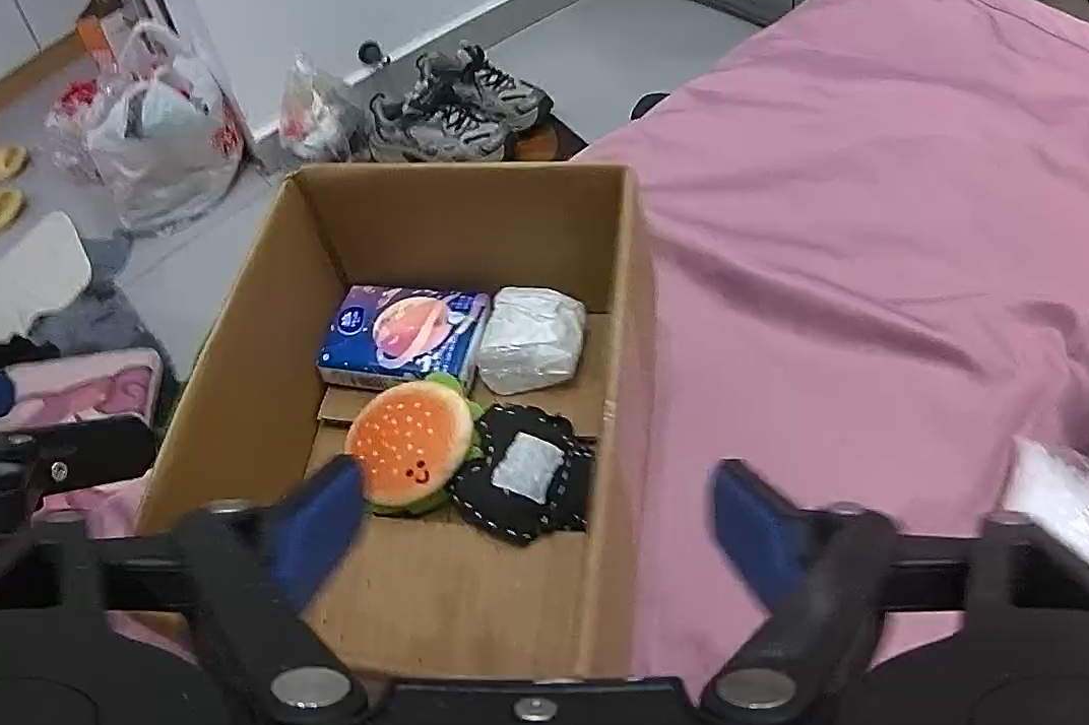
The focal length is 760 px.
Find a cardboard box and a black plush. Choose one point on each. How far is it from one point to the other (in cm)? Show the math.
Cardboard box: pixel (426, 596), depth ≈ 28.5 cm
Black plush: pixel (505, 514), depth ≈ 29.3 cm
Difference across the image ≈ 4.6 cm
Depth difference = 29.3 − 28.5 = 0.8 cm
Total distance = √(difference across the image² + depth difference²) = √(4.6² + 0.8²) = 4.7 cm
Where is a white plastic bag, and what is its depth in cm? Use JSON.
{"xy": [161, 124], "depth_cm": 110.3}
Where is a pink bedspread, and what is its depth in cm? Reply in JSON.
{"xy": [917, 202], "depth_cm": 37.8}
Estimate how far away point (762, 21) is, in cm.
140.1
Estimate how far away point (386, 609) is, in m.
0.283
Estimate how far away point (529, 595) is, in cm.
27.9
